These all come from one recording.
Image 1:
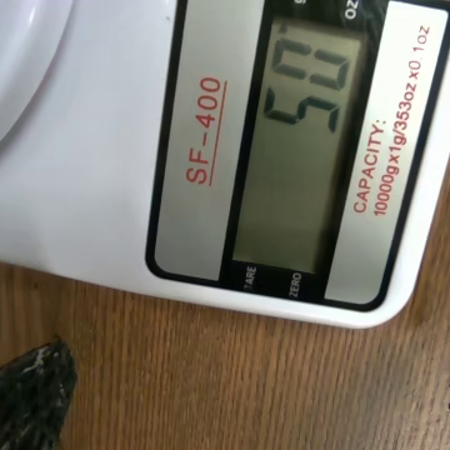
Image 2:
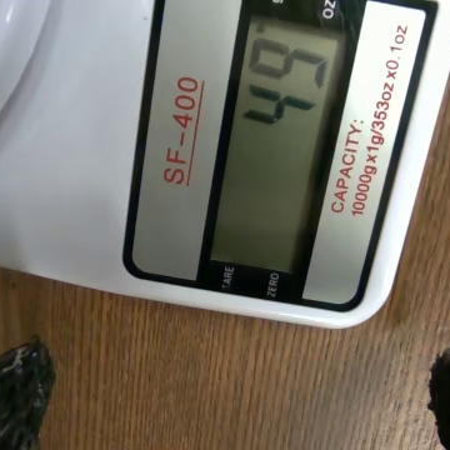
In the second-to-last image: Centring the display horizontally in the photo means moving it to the left.
